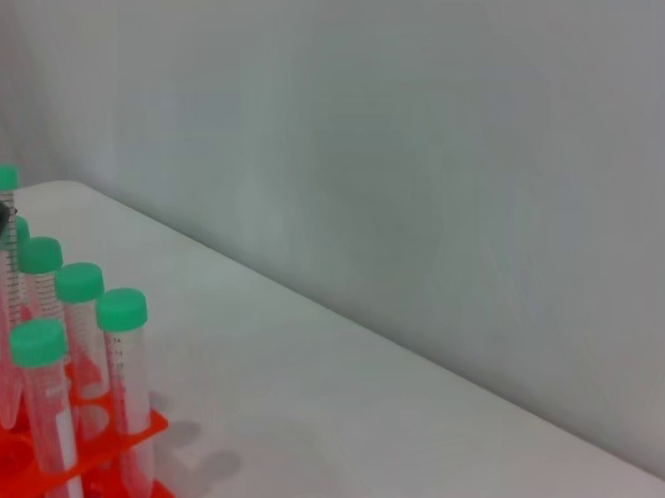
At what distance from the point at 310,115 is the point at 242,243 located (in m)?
0.156

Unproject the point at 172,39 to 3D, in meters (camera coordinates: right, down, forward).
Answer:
(-0.128, -0.168, 0.602)

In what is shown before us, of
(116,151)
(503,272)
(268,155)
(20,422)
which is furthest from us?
(116,151)

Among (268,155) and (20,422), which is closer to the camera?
(20,422)

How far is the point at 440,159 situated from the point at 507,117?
5.5cm

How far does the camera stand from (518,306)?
18.00 inches

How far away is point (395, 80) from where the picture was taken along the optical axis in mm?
460

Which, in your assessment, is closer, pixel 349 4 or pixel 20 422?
pixel 20 422

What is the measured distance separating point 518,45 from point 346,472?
0.817ft

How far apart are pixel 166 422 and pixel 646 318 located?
0.829 feet

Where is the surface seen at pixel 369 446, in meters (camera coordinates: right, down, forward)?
(0.021, 0.115, 0.442)

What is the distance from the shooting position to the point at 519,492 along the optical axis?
16.29 inches

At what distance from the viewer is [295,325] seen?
55.7 cm

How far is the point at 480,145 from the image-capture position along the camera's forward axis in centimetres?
43.4

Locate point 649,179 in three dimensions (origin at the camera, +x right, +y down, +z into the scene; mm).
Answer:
(156, -34, 375)

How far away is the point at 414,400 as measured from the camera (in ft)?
1.583

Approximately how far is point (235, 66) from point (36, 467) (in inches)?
12.86

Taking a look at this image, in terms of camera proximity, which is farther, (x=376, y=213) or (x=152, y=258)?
(x=152, y=258)

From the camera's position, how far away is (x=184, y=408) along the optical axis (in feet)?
1.534

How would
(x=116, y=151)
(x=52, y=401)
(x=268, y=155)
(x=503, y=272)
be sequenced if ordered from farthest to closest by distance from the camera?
(x=116, y=151) > (x=268, y=155) > (x=503, y=272) > (x=52, y=401)

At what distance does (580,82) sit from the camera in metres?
0.381

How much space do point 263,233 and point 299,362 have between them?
0.135 m

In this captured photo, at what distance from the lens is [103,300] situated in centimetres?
33.5
